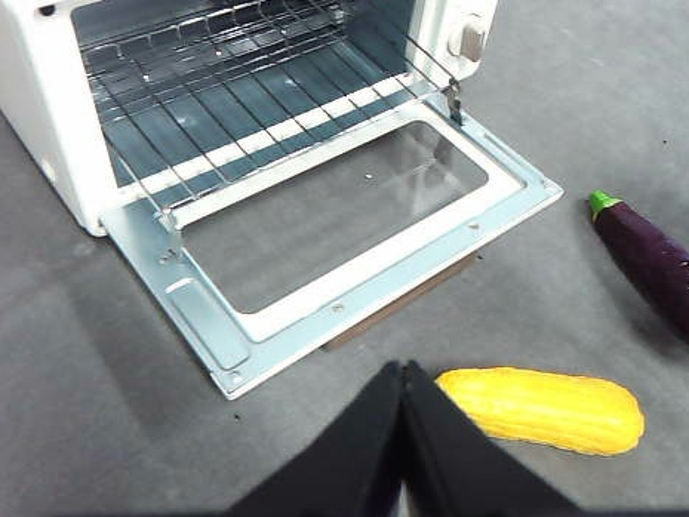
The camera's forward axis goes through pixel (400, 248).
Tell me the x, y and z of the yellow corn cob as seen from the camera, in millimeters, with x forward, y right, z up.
(406, 110, -100)
